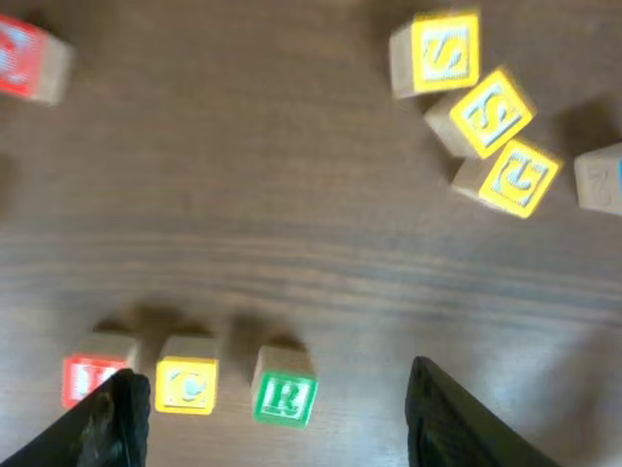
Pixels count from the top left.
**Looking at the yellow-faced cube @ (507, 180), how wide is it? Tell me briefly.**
3.5 cm, roughly.

